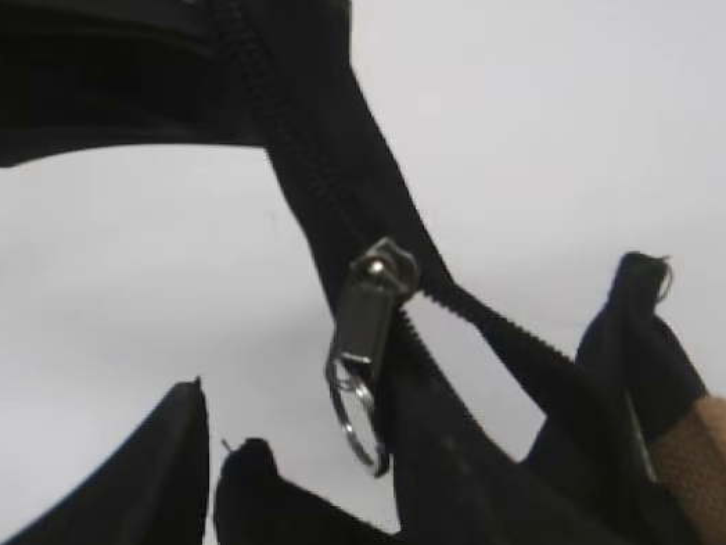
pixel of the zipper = (x=366, y=351)
